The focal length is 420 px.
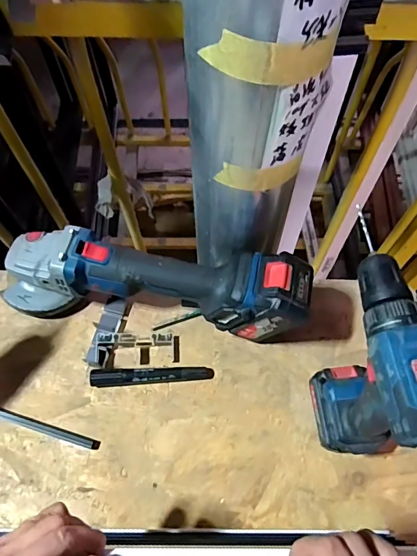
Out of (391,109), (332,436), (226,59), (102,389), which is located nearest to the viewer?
(226,59)

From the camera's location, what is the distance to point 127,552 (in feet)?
1.042

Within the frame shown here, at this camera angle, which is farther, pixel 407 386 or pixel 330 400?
pixel 330 400

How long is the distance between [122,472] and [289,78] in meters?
0.426

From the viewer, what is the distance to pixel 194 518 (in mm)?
442

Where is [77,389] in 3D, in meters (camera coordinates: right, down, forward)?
(-0.160, 0.137, 0.507)

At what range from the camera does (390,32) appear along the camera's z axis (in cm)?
47.7

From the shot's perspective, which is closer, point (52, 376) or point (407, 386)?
point (407, 386)

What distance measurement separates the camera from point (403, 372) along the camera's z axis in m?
0.303

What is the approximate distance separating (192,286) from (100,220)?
0.988 metres

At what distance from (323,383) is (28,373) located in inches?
14.08

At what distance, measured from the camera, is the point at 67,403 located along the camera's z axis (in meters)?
0.500

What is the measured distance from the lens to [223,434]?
1.571 ft

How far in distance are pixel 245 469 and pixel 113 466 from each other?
0.151m

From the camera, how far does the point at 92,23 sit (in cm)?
45.5

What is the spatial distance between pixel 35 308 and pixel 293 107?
387mm

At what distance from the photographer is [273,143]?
0.351m

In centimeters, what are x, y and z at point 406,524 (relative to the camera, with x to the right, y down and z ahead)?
(21.6, 26.9, 43.6)

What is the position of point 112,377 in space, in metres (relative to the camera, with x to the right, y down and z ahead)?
(-0.115, 0.120, 0.496)

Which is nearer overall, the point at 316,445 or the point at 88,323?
the point at 316,445

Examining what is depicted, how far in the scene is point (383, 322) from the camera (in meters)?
0.327

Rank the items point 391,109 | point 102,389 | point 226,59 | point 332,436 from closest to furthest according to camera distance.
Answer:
point 226,59 < point 332,436 < point 102,389 < point 391,109

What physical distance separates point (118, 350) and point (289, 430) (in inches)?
9.13
